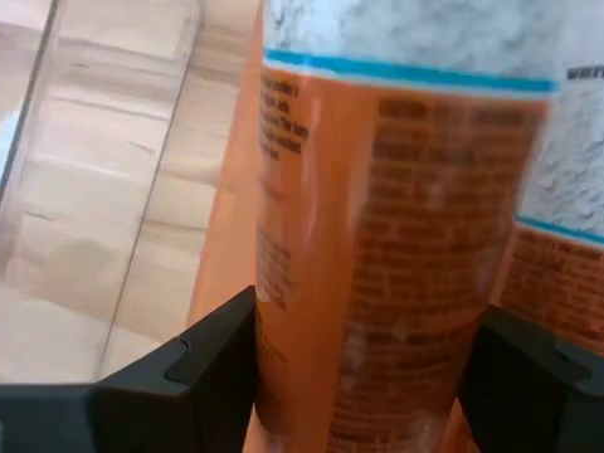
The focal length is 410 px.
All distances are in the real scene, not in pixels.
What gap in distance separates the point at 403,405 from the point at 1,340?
0.225 meters

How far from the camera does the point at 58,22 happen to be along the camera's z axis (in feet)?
0.724

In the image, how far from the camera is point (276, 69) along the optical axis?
61 mm

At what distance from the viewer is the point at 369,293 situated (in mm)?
64

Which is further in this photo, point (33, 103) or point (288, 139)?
point (33, 103)

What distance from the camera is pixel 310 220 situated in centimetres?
6.3

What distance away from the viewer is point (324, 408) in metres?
0.075

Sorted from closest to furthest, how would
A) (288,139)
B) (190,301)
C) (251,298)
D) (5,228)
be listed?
(288,139)
(251,298)
(190,301)
(5,228)

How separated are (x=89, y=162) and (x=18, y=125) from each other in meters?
0.050

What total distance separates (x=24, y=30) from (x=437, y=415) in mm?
271

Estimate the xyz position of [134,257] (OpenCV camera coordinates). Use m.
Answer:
(-0.083, 0.015, 0.203)

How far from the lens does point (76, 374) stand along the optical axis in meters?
0.204

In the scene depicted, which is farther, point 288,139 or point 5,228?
point 5,228

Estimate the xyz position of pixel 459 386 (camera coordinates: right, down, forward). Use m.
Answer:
(0.033, 0.033, 0.084)

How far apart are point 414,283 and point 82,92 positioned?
0.216 m

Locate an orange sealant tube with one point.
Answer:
(393, 215)

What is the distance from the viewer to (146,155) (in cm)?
20.6

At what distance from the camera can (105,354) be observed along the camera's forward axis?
202mm
